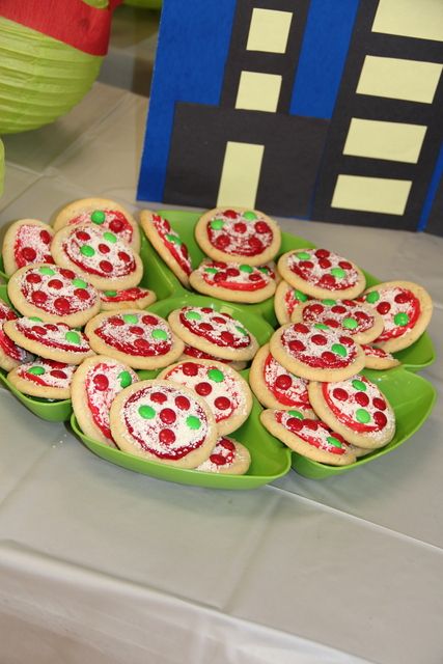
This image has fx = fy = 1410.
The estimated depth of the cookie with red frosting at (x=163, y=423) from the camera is 0.960 m.
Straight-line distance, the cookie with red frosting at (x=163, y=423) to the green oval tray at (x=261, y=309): 0.205 m.
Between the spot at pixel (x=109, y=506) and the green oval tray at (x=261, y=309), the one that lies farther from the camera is the green oval tray at (x=261, y=309).
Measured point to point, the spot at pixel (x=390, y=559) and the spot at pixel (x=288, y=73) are 0.473 m apart.
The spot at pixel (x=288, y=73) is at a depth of 1.232 m.
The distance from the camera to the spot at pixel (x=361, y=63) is 1.228 m.
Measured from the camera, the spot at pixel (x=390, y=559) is 0.959 m away.
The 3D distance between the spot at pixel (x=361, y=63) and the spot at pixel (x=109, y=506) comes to 0.487 m.
